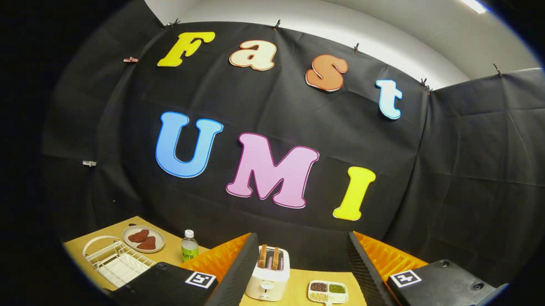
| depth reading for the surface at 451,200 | 50 centimetres |
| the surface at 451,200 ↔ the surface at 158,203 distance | 139 centimetres |
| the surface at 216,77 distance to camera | 75 centimetres |
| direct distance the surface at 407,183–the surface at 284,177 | 67 centimetres |
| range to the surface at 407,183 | 77 centimetres |
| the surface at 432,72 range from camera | 88 centimetres |
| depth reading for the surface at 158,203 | 72 centimetres |
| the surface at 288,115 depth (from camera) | 75 centimetres |
